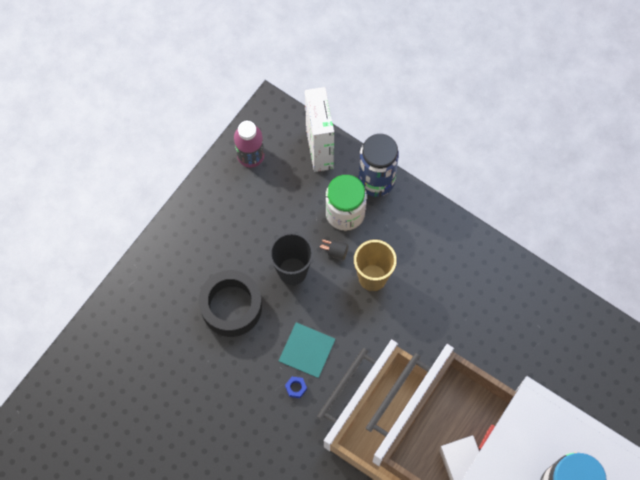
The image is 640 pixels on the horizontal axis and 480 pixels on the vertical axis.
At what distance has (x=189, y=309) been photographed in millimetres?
2095

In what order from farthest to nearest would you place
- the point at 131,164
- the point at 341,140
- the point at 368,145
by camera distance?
the point at 131,164, the point at 341,140, the point at 368,145

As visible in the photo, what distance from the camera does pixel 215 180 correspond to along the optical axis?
7.136 ft

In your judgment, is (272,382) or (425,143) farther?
(425,143)

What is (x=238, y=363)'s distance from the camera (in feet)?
6.77

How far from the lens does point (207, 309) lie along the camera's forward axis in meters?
2.04

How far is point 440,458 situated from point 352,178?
51.8 cm

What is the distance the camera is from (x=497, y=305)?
6.876 feet

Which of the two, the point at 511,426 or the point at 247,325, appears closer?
the point at 511,426

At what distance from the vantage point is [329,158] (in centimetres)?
213.2

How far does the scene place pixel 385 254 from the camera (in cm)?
205.6

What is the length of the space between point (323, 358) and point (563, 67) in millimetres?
1326

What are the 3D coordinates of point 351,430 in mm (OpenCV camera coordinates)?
(53, 322, 2008)

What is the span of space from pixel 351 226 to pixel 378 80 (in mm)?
991

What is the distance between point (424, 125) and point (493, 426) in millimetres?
1320

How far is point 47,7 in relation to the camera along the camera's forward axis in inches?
122.17

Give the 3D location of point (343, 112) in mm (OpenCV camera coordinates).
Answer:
(59, -322, 3002)
